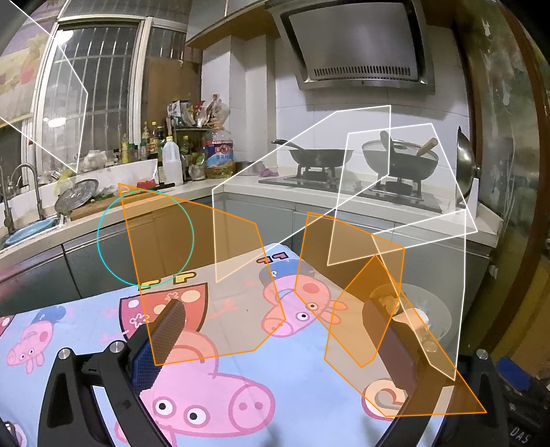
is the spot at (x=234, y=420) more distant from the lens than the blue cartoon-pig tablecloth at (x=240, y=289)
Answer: No
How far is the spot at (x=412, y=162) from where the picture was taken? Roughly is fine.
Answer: 25 inches
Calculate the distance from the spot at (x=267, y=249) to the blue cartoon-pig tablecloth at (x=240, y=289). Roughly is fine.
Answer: 7 inches
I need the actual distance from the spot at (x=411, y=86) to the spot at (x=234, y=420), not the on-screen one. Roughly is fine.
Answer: 50 inches
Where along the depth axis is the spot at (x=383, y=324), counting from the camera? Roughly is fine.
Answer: 3 inches
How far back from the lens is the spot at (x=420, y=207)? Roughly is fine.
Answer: 24 inches
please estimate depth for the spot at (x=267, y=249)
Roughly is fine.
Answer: 23 inches
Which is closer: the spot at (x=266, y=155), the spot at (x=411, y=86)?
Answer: The spot at (x=411, y=86)
